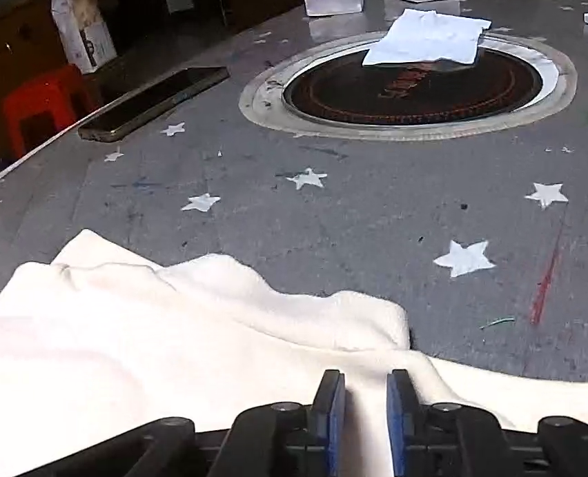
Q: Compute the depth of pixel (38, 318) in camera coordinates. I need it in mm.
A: 223 millimeters
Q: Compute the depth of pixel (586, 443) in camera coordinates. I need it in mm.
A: 72 millimeters
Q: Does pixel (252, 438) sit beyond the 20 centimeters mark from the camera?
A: Nope
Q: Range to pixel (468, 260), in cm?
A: 22.8 centimeters
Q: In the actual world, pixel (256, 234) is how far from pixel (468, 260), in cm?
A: 11.4 centimeters
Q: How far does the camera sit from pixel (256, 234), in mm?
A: 280 millimeters
